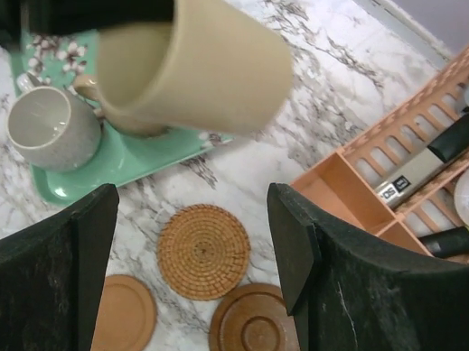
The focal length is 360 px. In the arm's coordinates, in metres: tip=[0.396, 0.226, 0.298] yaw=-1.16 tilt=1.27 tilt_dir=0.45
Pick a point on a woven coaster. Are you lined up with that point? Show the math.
Woven coaster: pixel (203, 243)
Spot straight below the gripper: (225, 254)
Error right in the image ≈ -0.026 m
Error up in the image ≈ 0.013 m
Image right, in the arm's axes = (cos(yaw), sin(yaw)) = (cos(-1.16), sin(-1.16)) = (0.399, -0.917)
Image up, in the arm's axes = (-sin(yaw), cos(yaw)) = (0.917, 0.399)
Move = error right · image right + error up · image up = -0.026 · (0.399, -0.917) + 0.013 · (0.917, 0.399) = (0.002, 0.029) m
Goal = tip + move = (0.396, 0.226) + (0.002, 0.029) = (0.398, 0.255) m
Length of the move = √(0.002² + 0.029²) = 0.029 m
Lined up (within 0.02 m)? 0.029 ≥ 0.02, so no
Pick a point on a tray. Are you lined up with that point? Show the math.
Tray: pixel (126, 158)
Spot straight below the gripper: (225, 254)
Error right in the image ≈ -0.126 m
Error up in the image ≈ 0.121 m
Image right, in the arm's axes = (cos(yaw), sin(yaw)) = (cos(-1.16), sin(-1.16)) = (0.399, -0.917)
Image up, in the arm's axes = (-sin(yaw), cos(yaw)) = (0.917, 0.399)
Move = error right · image right + error up · image up = -0.126 · (0.399, -0.917) + 0.121 · (0.917, 0.399) = (0.061, 0.164) m
Goal = tip + move = (0.396, 0.226) + (0.061, 0.164) = (0.457, 0.390) m
Length of the move = √(0.061² + 0.164²) = 0.175 m
Lined up (within 0.02 m)? 0.175 ≥ 0.02, so no
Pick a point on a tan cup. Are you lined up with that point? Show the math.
Tan cup: pixel (211, 71)
Spot straight below the gripper: (225, 254)
Error right in the image ≈ 0.008 m (as if seen from straight overhead; perspective puts the point's pixel left of the landing spot)
Error up in the image ≈ 0.065 m
Image right, in the arm's axes = (cos(yaw), sin(yaw)) = (cos(-1.16), sin(-1.16)) = (0.399, -0.917)
Image up, in the arm's axes = (-sin(yaw), cos(yaw)) = (0.917, 0.399)
Move = error right · image right + error up · image up = 0.008 · (0.399, -0.917) + 0.065 · (0.917, 0.399) = (0.063, 0.019) m
Goal = tip + move = (0.396, 0.226) + (0.063, 0.019) = (0.459, 0.245) m
Length of the move = √(0.063² + 0.019²) = 0.066 m
Lined up (within 0.02 m)? 0.066 ≥ 0.02, so no
